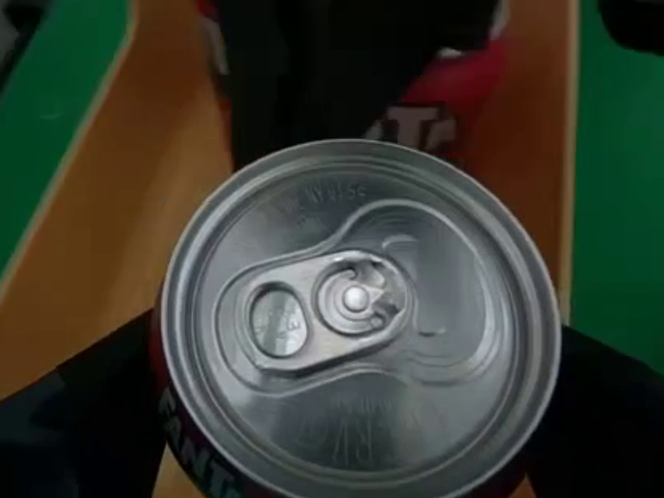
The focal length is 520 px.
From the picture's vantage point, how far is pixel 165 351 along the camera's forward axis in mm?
74

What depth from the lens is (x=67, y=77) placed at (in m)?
0.32

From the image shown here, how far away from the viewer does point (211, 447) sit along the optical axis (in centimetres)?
7.0

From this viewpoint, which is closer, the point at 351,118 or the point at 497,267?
the point at 497,267

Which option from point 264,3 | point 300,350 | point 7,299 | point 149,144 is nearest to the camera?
point 300,350

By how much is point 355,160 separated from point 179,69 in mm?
227

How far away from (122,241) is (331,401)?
217 millimetres

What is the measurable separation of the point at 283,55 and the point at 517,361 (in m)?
0.08

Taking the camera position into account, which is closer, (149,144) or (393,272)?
(393,272)

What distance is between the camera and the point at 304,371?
0.07m

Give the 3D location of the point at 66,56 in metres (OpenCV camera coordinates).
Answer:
(-0.177, -0.129, 0.325)

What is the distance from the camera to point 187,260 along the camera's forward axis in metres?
0.08

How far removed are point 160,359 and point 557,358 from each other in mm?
58

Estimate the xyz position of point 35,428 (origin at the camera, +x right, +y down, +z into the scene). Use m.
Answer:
(-0.033, 0.020, 0.055)

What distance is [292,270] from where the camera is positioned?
7.9 centimetres

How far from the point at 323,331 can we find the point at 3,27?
391 mm

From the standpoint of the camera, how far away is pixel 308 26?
0.12 m

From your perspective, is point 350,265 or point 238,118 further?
point 238,118

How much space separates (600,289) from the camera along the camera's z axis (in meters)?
0.27

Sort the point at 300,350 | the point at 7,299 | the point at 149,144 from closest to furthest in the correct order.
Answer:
the point at 300,350 → the point at 7,299 → the point at 149,144

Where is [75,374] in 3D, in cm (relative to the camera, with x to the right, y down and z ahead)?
(-3.6, 1.8, 7.0)

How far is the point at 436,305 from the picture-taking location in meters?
0.08
